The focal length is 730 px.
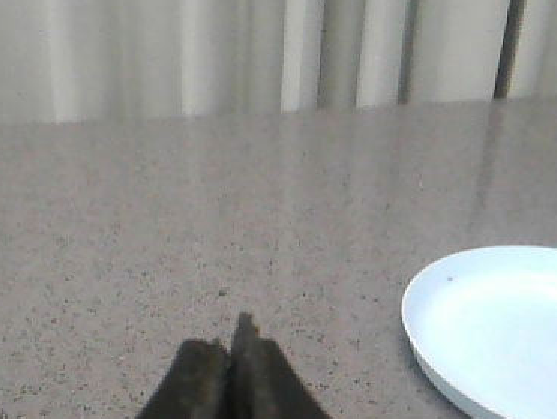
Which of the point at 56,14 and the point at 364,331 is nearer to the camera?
the point at 364,331

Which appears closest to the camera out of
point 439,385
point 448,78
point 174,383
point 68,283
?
point 174,383

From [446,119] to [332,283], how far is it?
35.7 centimetres

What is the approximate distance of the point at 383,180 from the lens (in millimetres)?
636

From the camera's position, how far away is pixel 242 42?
2.535 feet

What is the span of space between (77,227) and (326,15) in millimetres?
376

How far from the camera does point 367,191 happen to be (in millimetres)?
616

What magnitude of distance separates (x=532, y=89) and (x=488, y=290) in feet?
1.513

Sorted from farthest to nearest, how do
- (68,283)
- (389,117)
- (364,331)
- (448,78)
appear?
(448,78), (389,117), (68,283), (364,331)

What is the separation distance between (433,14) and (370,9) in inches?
3.18

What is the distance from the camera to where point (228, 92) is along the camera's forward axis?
78.7 centimetres

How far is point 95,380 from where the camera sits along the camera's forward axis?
387 mm

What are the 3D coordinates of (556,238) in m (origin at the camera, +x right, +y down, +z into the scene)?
(0.202, 0.021, 0.554)

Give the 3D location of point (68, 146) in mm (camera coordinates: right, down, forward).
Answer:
(-200, -60, 691)

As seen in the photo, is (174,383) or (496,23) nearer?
(174,383)

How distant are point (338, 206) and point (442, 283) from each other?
0.141 metres

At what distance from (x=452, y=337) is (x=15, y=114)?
1.700 ft

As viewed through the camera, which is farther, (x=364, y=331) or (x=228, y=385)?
(x=364, y=331)

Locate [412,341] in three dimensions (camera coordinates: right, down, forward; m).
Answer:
(0.071, 0.070, 0.395)

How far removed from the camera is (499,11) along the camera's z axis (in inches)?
31.73

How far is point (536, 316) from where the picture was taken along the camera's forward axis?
45.4 centimetres

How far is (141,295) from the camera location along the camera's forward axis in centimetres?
46.3

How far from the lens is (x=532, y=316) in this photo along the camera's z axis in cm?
45.4
